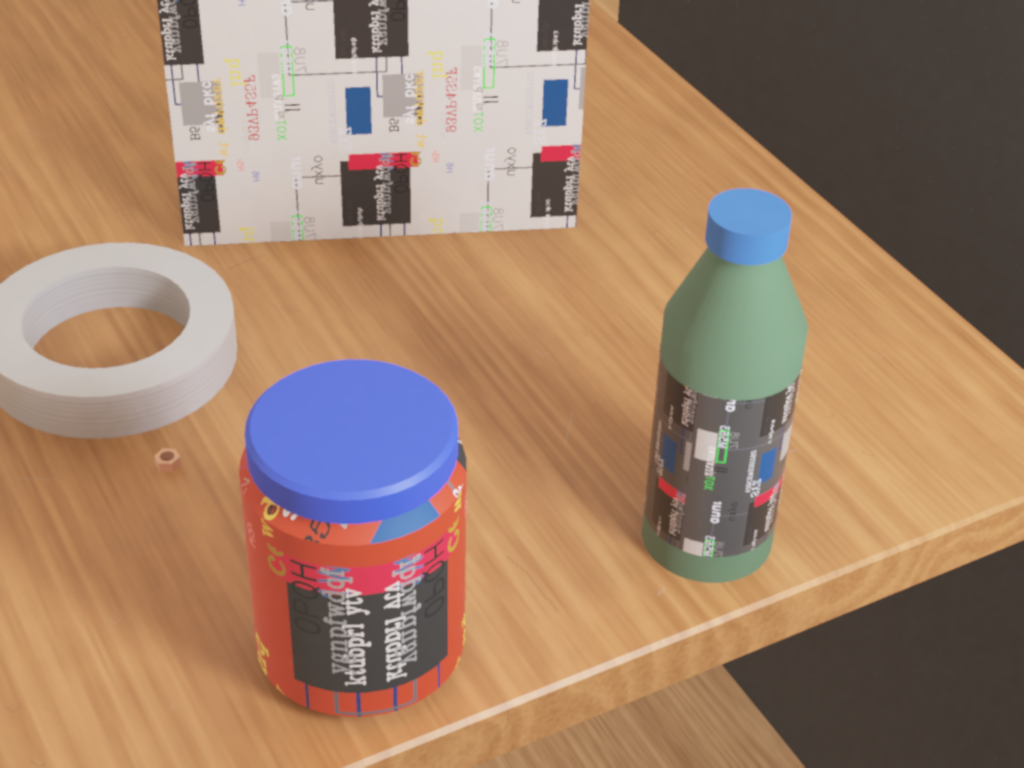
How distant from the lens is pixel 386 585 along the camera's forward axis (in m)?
0.617

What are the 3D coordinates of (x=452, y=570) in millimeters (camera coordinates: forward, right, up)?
(640, -21, -67)

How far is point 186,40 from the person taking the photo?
0.821 meters

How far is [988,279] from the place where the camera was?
112.7cm

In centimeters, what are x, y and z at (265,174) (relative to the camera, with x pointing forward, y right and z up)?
(87.2, -12.1, 10.3)

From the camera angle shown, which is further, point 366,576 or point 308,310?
point 308,310

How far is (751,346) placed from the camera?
649 mm

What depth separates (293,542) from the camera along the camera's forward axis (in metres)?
0.606

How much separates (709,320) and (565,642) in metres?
0.143

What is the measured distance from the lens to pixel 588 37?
1.070m

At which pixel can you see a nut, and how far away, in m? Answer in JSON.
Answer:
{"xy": [167, 456], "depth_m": 0.771}

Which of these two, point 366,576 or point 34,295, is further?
point 34,295

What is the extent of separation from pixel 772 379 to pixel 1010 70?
1.568ft

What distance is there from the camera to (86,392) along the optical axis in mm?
769

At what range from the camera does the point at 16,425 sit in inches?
31.00

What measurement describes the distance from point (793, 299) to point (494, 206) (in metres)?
0.275

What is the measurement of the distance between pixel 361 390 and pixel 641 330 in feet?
0.816
